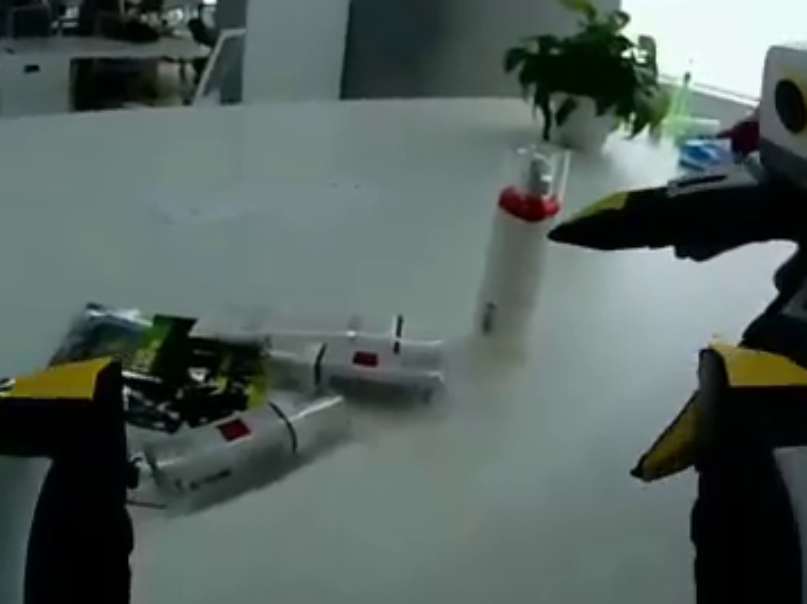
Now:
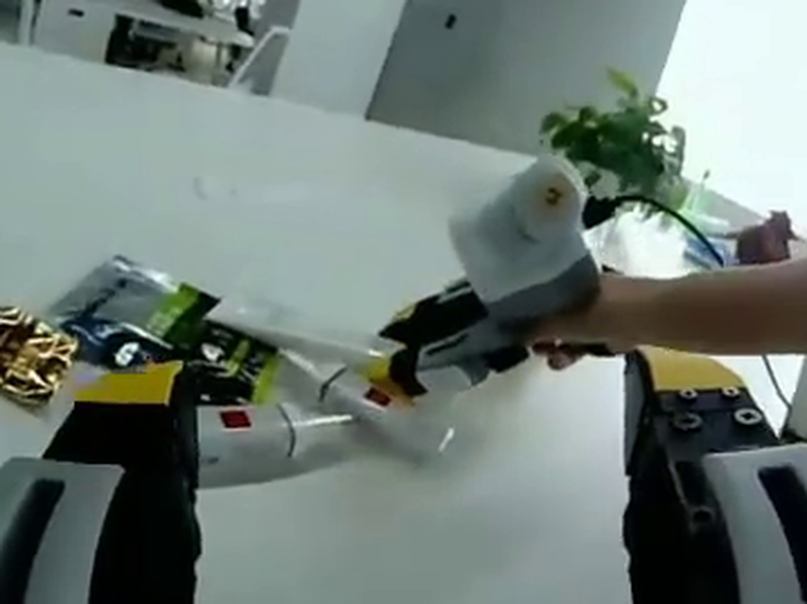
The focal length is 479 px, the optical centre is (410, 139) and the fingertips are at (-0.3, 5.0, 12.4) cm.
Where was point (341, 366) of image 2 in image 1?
[323, 343]
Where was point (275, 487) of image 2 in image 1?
[287, 481]
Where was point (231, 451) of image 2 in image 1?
[238, 463]
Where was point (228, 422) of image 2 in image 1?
[228, 435]
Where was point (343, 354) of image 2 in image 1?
[327, 338]
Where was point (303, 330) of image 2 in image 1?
[283, 324]
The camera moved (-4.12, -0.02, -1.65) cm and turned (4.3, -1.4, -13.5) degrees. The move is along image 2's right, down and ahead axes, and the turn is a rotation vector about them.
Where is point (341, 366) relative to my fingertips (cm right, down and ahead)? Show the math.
Match in image 1: (323, 343)
Lens distortion: too large to triangulate
Depth ≈ 31.2 cm
Right of the camera ≈ -4.9 cm
Down from the camera ≈ 16.2 cm
Offset = (right, down, depth) - fingertips = (-4.9, 16.2, 31.2) - (-0.3, 5.0, 12.4) = (-4.6, 11.2, 18.8) cm
Would the fingertips close on that exact spot? no
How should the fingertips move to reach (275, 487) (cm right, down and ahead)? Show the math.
Match in image 1: (287, 481)
Lens distortion: too large to triangulate
Depth ≈ 19.9 cm
Right of the camera ≈ -7.2 cm
Down from the camera ≈ 18.7 cm
Offset = (right, down, depth) - fingertips = (-7.2, 18.7, 19.9) - (-0.3, 5.0, 12.4) = (-6.9, 13.7, 7.5) cm
Would the fingertips close on that exact spot? no
